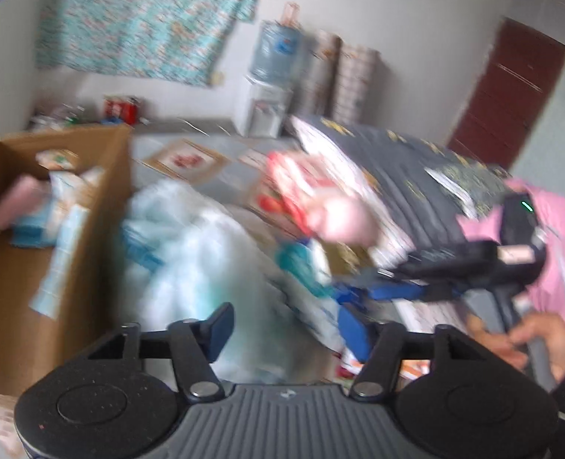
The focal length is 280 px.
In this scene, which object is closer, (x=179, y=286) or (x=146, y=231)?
(x=179, y=286)

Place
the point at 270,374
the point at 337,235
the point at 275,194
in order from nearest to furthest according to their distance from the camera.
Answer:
1. the point at 270,374
2. the point at 337,235
3. the point at 275,194

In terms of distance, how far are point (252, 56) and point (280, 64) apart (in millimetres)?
195

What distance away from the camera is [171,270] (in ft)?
0.69

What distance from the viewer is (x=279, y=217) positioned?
1.530 ft

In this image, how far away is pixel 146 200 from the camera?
25.8 centimetres

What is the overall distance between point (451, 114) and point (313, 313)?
2973mm

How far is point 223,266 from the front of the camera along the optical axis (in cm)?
22.6

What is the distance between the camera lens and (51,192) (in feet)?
1.00

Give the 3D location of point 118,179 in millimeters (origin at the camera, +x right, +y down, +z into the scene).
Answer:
(-215, -68, 318)

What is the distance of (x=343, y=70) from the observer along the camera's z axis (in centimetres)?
165.7

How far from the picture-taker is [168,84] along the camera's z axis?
60.42 inches

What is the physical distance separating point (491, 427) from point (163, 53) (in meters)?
1.92

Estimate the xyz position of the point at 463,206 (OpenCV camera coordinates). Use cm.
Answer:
(47.0, -6.7, 61.8)

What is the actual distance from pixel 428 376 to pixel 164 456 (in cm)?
6.4

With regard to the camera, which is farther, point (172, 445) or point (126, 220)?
point (126, 220)

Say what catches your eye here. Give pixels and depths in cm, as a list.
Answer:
- box (98, 227): 24.1 cm

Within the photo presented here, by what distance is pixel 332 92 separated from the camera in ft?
5.90
